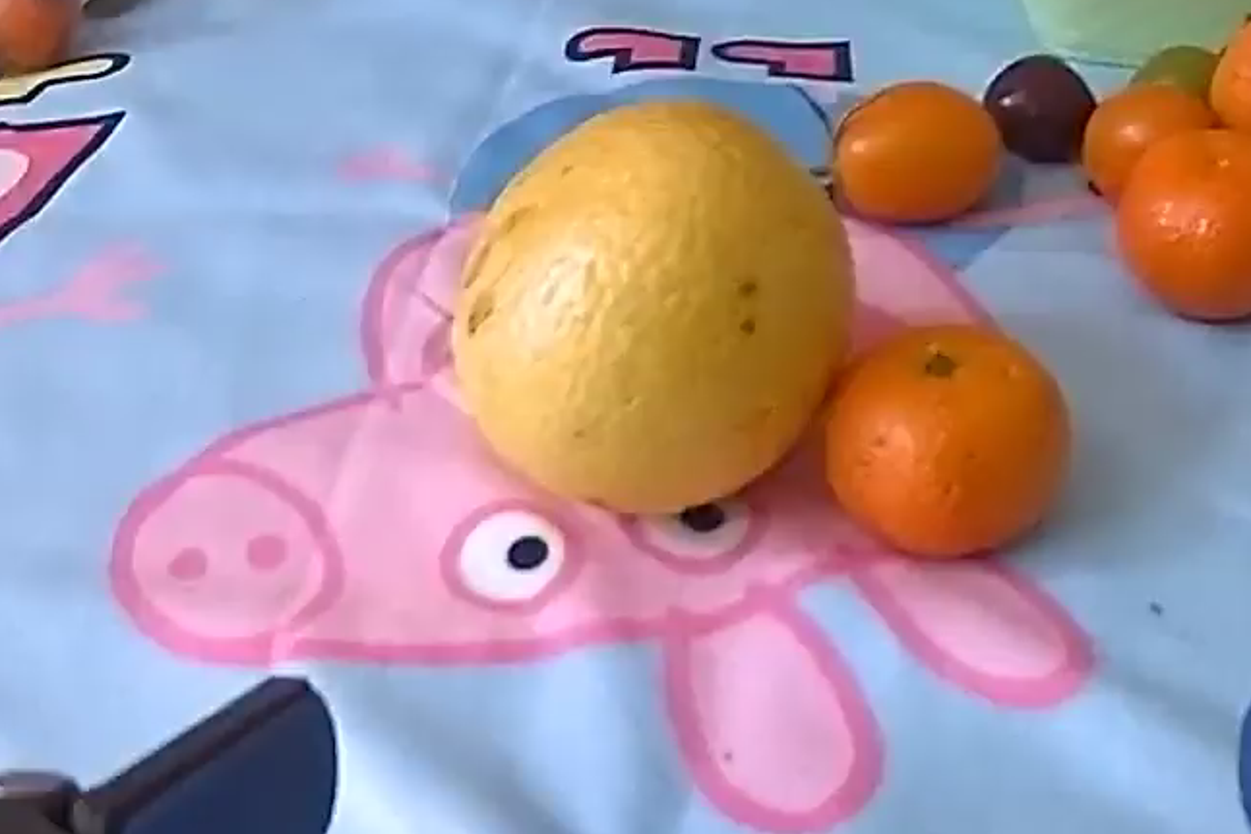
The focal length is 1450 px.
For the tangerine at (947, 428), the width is 1.4 inches.
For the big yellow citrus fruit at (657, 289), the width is 2.2 inches.
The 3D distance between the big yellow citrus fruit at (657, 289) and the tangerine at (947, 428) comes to 1.8 inches.
